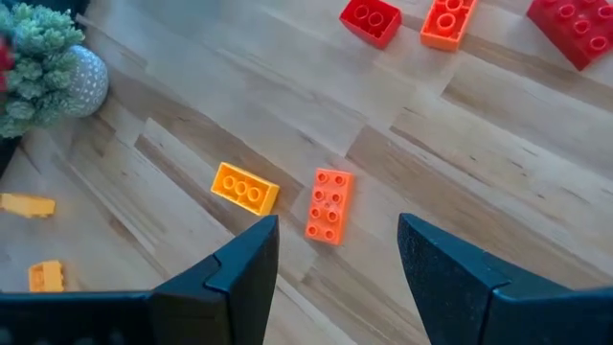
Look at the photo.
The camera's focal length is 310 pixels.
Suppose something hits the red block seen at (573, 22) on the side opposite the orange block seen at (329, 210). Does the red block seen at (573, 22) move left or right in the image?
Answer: left
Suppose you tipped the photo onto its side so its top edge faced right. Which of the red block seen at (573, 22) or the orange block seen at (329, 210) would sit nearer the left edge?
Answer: the orange block
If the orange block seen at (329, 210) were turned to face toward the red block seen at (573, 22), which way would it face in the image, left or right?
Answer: right
